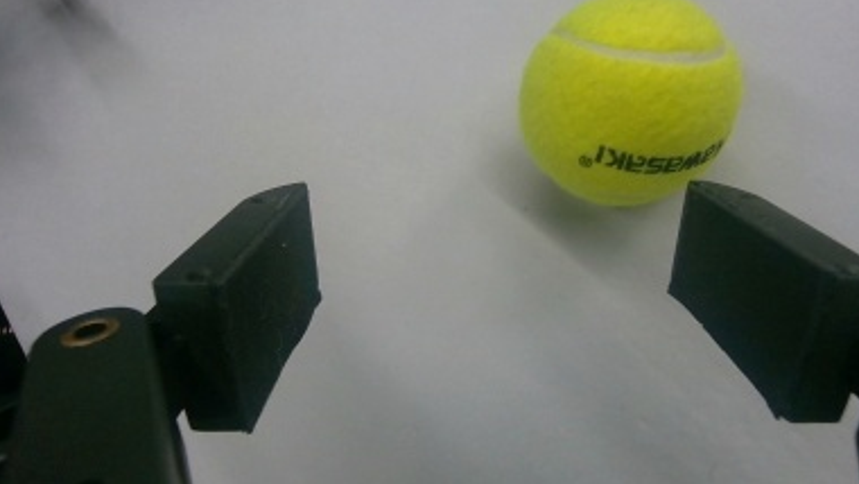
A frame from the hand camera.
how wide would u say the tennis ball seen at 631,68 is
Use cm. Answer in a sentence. The real width of the tennis ball seen at 631,68 is roughly 6 cm.
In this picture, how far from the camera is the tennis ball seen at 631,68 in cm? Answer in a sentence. From the lens, the tennis ball seen at 631,68 is about 13 cm away.
